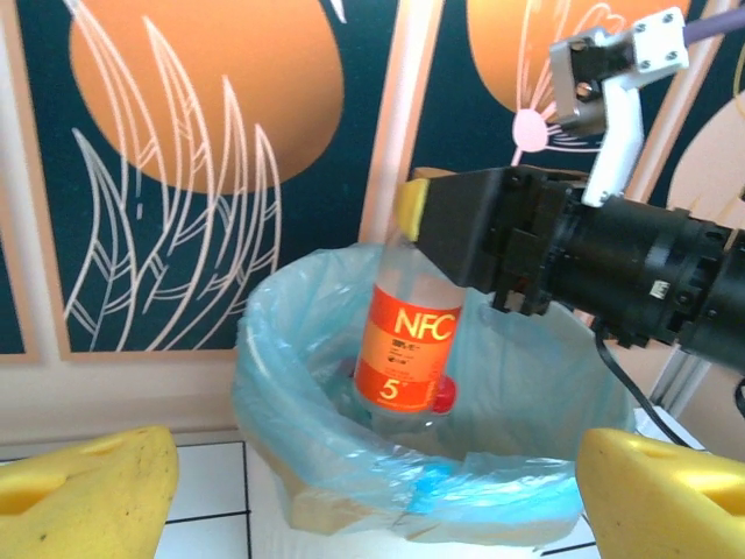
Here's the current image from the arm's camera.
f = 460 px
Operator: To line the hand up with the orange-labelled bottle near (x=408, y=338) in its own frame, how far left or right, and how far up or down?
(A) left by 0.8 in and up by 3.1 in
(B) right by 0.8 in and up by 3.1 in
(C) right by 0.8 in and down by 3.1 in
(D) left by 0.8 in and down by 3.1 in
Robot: (C)
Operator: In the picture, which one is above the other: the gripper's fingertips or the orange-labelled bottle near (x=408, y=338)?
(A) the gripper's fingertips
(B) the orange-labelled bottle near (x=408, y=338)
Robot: (B)
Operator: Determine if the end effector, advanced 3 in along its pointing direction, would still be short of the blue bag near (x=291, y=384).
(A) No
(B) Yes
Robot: (B)
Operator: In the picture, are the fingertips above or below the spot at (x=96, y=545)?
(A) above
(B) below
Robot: (A)
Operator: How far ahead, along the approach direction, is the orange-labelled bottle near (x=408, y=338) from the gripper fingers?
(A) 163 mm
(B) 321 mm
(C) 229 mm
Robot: (A)
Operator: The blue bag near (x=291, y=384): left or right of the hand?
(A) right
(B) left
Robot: (B)
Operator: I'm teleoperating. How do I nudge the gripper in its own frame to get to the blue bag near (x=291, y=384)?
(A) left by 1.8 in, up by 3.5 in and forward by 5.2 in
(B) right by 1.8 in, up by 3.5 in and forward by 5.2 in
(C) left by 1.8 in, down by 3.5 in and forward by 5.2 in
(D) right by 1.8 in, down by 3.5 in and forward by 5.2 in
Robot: (C)
